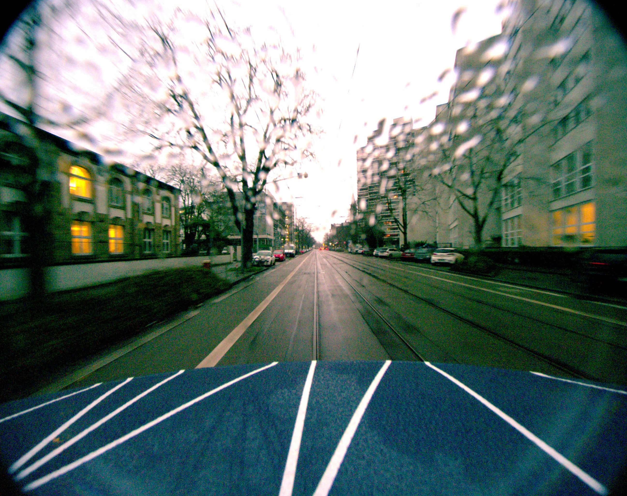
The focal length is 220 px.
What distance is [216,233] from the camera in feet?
94.9

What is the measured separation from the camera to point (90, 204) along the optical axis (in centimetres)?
1465

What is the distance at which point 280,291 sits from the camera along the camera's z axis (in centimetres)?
884

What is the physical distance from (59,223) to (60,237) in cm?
83

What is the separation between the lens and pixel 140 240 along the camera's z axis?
18.7 metres

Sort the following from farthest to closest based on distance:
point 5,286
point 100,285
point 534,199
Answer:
point 534,199, point 100,285, point 5,286

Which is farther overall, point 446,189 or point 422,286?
point 446,189

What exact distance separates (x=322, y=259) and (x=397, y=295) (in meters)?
20.6

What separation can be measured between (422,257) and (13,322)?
910 inches

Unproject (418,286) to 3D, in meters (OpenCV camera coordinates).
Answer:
(4.25, 1.50, 9.06)

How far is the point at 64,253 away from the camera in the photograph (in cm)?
1297

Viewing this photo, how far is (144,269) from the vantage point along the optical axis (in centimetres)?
1137

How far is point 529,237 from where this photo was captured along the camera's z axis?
61.8 feet

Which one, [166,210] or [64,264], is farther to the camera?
[166,210]

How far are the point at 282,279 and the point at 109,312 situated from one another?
8016mm

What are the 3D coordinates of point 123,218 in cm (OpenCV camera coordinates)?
(-1494, -248, 1714)

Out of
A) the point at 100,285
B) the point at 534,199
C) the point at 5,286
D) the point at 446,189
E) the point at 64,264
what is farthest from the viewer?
the point at 446,189

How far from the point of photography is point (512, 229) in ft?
82.2

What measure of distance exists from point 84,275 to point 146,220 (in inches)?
520

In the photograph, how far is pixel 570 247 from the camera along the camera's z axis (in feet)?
52.0

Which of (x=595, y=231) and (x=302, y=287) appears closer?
(x=302, y=287)

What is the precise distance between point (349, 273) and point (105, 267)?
39.4 feet

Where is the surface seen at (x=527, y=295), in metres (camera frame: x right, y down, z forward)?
(7.41, 1.57, 7.65)
